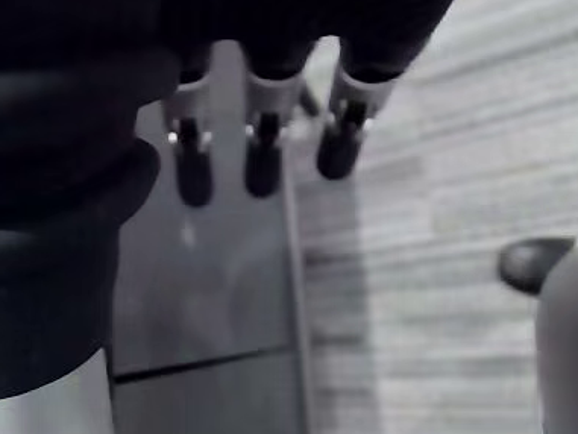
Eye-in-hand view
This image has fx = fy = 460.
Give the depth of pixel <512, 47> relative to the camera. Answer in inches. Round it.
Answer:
22
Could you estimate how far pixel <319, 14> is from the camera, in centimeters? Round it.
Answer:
9
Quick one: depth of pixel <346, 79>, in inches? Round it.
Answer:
5
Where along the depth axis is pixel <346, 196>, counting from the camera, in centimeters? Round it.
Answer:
62
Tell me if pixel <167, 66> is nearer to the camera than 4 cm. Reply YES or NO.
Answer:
NO.
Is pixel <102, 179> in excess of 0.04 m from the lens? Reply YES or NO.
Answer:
YES.
